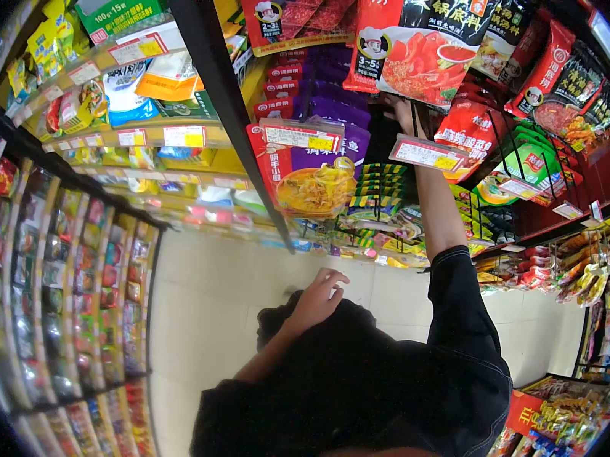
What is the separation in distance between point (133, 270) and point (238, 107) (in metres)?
1.585

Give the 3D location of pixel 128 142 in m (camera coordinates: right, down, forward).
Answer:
(-0.374, -0.180, 0.366)

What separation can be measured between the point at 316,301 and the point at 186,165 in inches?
17.51

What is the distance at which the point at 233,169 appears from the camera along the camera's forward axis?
20.45 inches

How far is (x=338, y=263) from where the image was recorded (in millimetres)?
1522

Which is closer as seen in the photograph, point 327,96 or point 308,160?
point 327,96

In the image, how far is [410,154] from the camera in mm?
261

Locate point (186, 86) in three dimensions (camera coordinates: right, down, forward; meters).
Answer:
(-0.167, -0.198, 0.253)

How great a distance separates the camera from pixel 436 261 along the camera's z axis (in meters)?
0.335

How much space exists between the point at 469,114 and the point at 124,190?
126.4cm

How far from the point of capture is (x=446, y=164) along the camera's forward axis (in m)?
0.259

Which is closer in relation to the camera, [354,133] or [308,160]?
[354,133]

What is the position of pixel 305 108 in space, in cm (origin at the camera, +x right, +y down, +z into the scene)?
(0.0, -20.2, 35.7)

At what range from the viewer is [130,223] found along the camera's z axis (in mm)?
1170

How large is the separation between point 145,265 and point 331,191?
5.075 feet

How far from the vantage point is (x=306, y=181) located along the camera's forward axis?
444mm

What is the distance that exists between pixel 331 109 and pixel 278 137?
130mm

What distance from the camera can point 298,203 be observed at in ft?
1.591

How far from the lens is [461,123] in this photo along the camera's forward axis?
376 millimetres

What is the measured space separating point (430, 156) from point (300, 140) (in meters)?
0.167
